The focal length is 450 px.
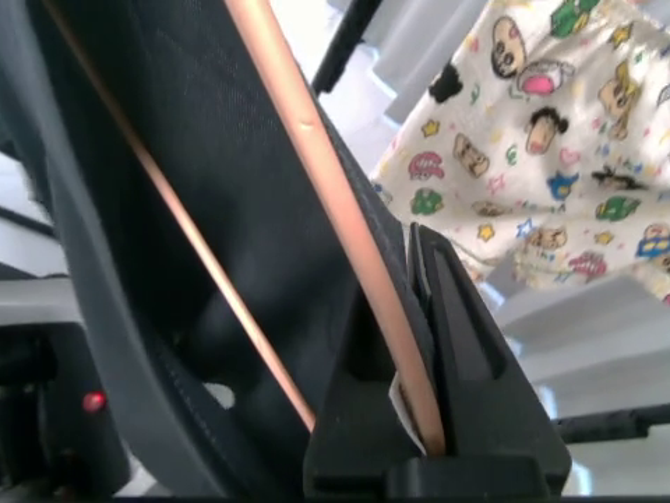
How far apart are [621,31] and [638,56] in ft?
0.092

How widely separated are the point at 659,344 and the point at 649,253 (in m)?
0.566

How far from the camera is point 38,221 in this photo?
1004mm

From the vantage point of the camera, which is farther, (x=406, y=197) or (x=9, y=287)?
(x=9, y=287)

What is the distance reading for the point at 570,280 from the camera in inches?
24.26

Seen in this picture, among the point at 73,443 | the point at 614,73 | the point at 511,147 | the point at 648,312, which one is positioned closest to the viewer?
the point at 614,73

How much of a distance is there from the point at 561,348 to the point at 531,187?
858 millimetres

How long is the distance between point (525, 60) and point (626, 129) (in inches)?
4.80

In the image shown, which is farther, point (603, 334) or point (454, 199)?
point (603, 334)

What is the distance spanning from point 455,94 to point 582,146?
13.9 cm

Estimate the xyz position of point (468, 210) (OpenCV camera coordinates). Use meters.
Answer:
(0.170, -0.053, 0.561)

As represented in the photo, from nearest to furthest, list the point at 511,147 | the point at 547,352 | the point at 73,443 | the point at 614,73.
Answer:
the point at 614,73, the point at 511,147, the point at 73,443, the point at 547,352

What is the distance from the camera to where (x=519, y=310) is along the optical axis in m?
1.267

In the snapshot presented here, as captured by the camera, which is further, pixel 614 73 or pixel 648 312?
pixel 648 312

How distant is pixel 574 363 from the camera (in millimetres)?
1131

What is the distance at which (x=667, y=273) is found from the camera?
21.65 inches

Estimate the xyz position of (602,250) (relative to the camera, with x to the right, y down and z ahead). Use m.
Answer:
(0.351, -0.001, 0.563)

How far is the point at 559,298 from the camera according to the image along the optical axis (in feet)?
3.729

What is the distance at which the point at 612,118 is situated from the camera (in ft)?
1.304

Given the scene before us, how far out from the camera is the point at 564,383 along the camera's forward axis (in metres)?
1.201

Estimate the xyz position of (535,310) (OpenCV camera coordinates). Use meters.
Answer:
(0.553, 0.163, 1.198)

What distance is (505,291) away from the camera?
1371mm

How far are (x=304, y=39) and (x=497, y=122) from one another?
1295 mm
